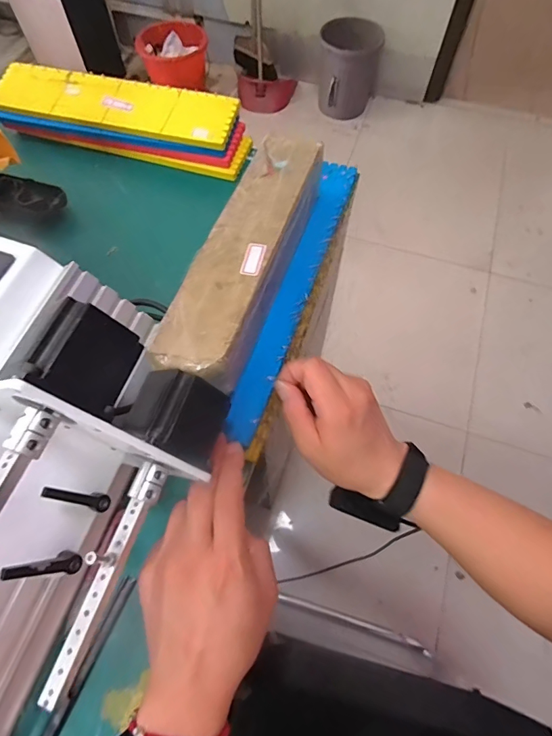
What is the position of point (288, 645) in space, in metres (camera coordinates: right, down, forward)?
(0.014, 0.313, 0.480)

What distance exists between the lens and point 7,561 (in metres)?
0.292

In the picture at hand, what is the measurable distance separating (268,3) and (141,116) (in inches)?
70.52

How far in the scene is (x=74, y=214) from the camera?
575 mm

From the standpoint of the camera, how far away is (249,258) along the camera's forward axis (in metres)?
0.346

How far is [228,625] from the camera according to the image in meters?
0.298

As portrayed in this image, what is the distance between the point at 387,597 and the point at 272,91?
81.35 inches

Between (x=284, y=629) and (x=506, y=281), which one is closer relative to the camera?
(x=284, y=629)

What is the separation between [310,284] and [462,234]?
1.319m

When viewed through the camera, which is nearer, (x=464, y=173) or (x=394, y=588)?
(x=394, y=588)

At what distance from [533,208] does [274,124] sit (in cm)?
114.4

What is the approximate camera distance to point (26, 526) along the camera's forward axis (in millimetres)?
304

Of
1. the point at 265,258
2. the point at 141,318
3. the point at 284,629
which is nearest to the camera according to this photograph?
the point at 265,258

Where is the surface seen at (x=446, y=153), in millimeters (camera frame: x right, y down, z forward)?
(716, -900, 1744)

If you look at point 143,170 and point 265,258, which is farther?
point 143,170

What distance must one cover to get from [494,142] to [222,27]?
1.508 meters

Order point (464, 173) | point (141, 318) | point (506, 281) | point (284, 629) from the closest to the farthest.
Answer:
point (141, 318), point (284, 629), point (506, 281), point (464, 173)

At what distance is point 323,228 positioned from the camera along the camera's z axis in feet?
1.479

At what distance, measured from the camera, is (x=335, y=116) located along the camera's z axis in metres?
1.812

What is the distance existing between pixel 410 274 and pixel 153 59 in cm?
157.9

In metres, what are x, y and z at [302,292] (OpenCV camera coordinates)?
(0.025, -0.073, 0.404)

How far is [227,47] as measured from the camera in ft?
7.056

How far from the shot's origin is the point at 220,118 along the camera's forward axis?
0.567 m
